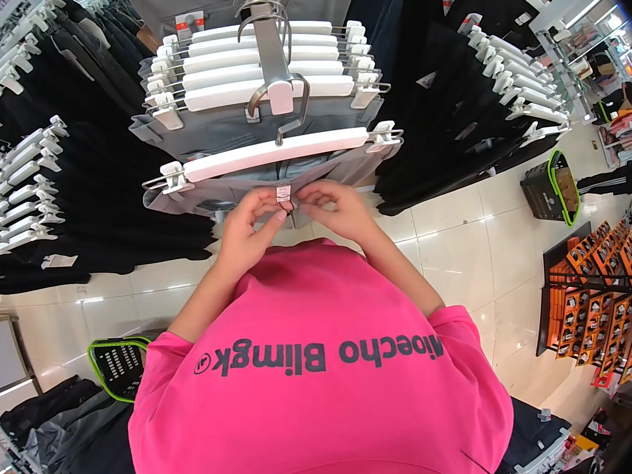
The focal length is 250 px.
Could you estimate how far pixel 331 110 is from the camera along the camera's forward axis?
318mm

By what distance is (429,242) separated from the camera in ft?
4.915

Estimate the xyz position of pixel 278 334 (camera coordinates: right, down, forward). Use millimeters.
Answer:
(-33, 89, 217)

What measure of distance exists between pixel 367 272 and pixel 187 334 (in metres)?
0.263

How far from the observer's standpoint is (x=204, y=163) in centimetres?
22.3

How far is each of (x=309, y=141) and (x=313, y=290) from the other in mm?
161

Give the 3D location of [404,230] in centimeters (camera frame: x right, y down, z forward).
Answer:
(54.9, -4.0, 149.8)

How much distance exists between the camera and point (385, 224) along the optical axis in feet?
4.848

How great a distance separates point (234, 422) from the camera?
0.496 ft

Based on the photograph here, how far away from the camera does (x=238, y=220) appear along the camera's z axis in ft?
0.970

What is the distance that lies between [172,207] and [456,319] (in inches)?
17.41

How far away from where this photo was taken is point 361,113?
0.334 m

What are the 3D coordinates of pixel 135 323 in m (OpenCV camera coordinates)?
(-1.193, 0.594, 1.305)

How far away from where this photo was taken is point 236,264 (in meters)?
0.303

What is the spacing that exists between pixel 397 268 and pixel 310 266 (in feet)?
0.429

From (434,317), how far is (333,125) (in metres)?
0.324

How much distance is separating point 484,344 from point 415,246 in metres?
1.052

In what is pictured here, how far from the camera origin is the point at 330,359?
201 mm
